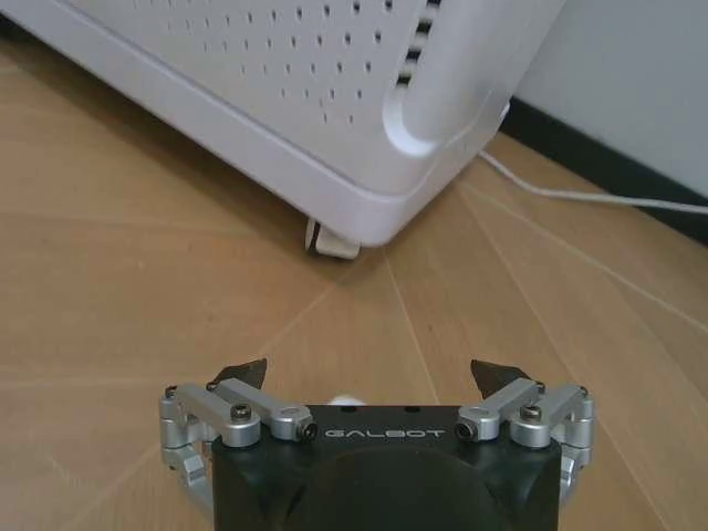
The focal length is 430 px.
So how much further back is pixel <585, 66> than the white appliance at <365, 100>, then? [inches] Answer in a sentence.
Measured from the camera, pixel <585, 66> sits behind the white appliance at <365, 100> by 14.4 inches.
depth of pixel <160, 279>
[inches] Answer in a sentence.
Seen from the camera, pixel <160, 279> lies at a depth of 11.6 inches.
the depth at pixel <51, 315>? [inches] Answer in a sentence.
Pixel <51, 315> appears at a camera distance of 9.9 inches.
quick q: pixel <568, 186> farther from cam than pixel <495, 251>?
yes
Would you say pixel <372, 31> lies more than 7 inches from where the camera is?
yes
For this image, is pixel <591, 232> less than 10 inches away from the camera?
no
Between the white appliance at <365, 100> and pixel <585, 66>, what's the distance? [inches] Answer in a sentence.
The distance separating the white appliance at <365, 100> and pixel <585, 66> is roughly 20.8 inches.
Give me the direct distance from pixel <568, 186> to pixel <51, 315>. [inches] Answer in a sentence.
Measured in 3D, the distance from pixel <568, 186> to pixel <51, 315> is 25.4 inches.
